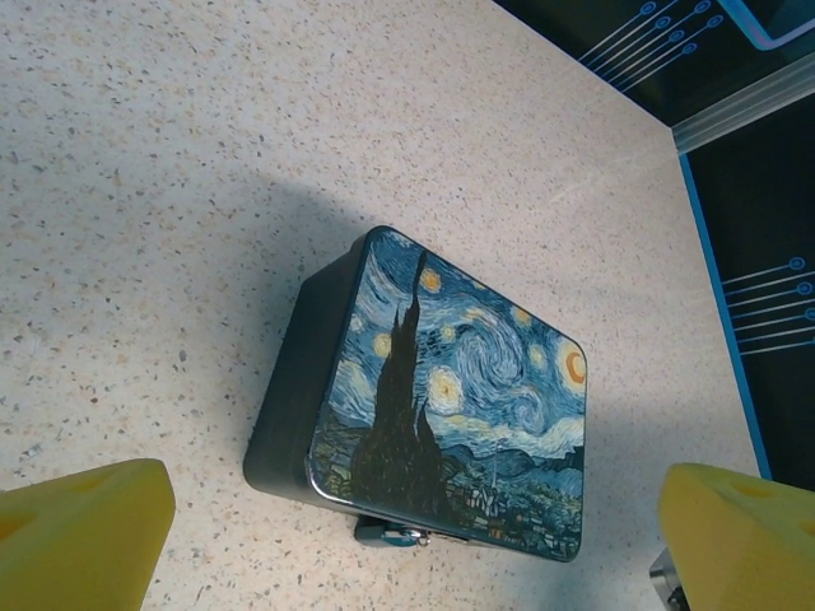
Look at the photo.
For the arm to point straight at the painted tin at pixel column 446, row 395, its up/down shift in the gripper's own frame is 74 millimetres down.
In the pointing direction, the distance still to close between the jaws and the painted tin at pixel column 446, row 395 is 125 millimetres.
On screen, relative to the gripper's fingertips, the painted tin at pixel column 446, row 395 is higher.
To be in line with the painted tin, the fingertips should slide 15 millimetres right.
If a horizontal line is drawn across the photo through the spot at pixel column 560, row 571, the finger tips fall above it.
